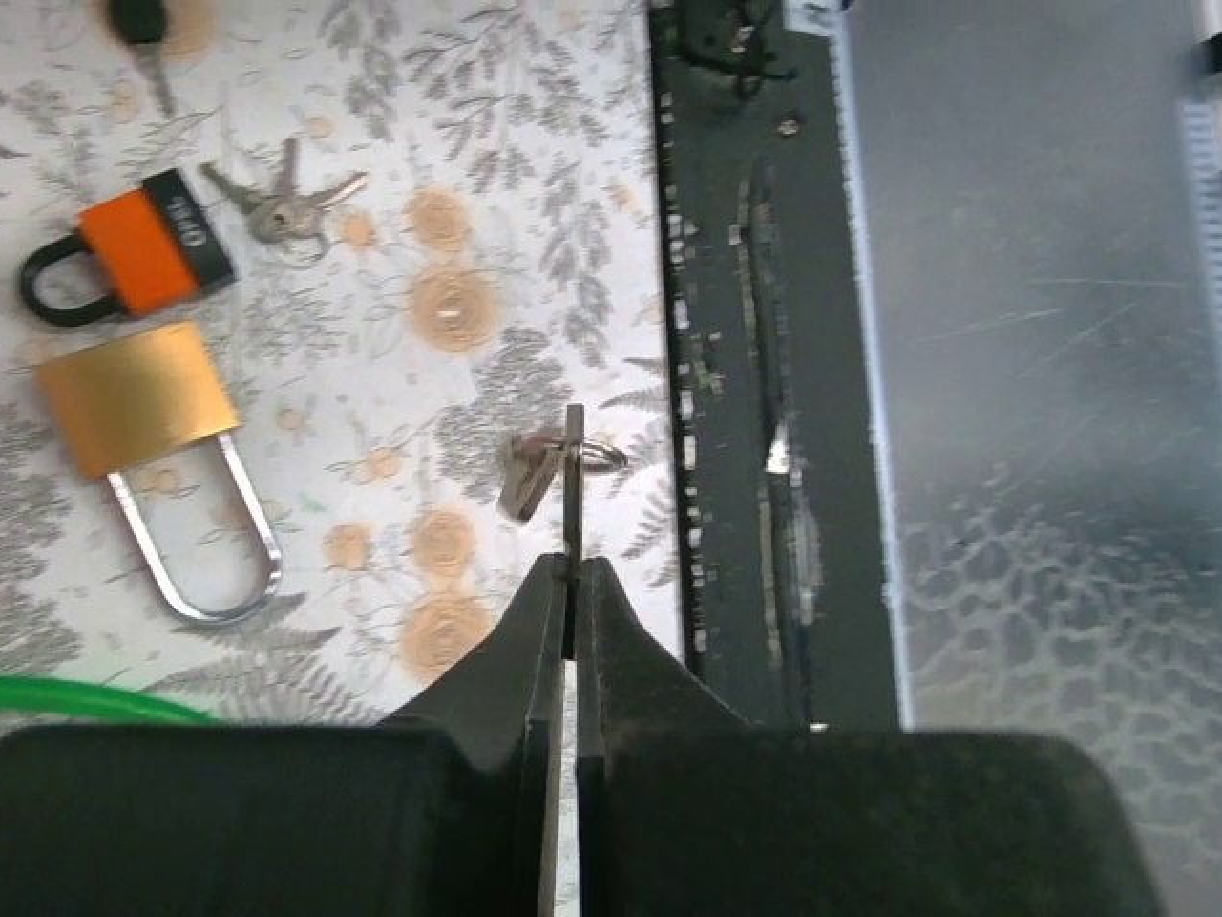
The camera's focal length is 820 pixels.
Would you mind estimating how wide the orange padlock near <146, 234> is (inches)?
~1.7 in

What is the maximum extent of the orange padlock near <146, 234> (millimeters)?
~71 mm

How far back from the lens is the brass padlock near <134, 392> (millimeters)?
~301 mm

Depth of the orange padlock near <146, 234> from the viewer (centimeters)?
~30.6 cm

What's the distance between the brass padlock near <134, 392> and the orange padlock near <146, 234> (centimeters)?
~6.0 cm

